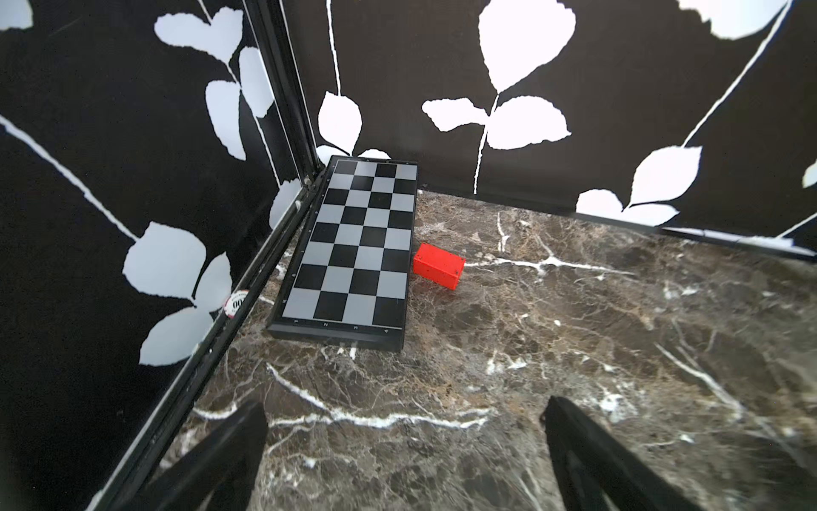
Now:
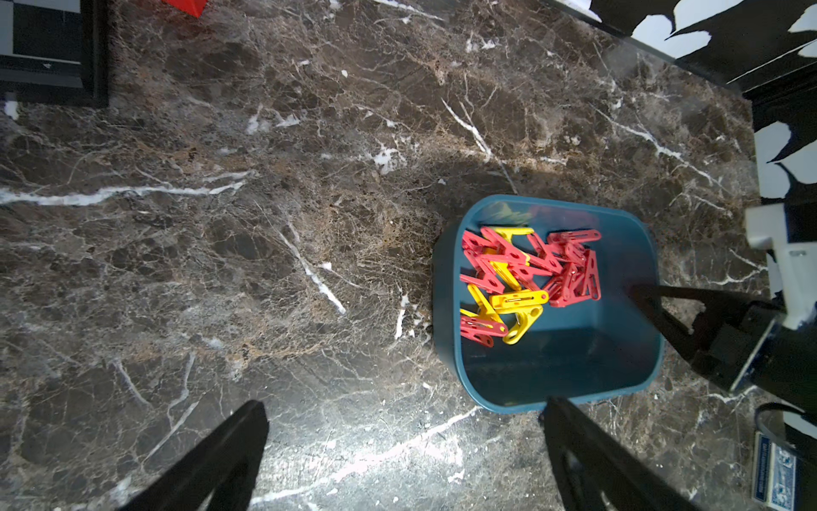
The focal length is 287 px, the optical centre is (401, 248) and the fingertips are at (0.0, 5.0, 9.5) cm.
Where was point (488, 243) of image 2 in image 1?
out of view
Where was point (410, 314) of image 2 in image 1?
out of view
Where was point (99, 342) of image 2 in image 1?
out of view
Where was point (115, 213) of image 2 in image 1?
[396, 437]
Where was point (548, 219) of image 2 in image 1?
out of view
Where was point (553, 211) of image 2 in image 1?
out of view
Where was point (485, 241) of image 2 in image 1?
out of view
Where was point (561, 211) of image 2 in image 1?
out of view
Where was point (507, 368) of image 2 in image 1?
out of view
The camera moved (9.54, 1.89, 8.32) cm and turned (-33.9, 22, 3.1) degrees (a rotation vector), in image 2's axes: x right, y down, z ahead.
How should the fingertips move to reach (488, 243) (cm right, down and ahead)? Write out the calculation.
Same point in image 1: out of view, so can't triangulate
Estimated depth ≈ 29.0 cm
Right of the camera = (x - centre x) · depth / focal length = (488 - 401) · 29.0 / 287 = 8.8 cm
Down from the camera = (y - centre y) · depth / focal length = (243 - 248) · 29.0 / 287 = -0.5 cm
Offset = (right, down, depth) - fingertips = (8.8, -0.5, 29.0) - (0.0, 5.0, 9.5) = (8.8, -5.5, 19.5) cm
Between the fingers? no
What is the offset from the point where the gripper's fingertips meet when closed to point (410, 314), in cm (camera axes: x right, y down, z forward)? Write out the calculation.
Same point in image 1: out of view, so can't triangulate
Estimated depth ≈ 27.4 cm
Right of the camera ≈ 0.9 cm
Down from the camera ≈ 5.9 cm
Offset = (right, down, depth) - fingertips = (0.9, 5.9, 27.4) - (0.0, 5.0, 9.5) = (0.9, 0.9, 17.9) cm
Between the fingers? no
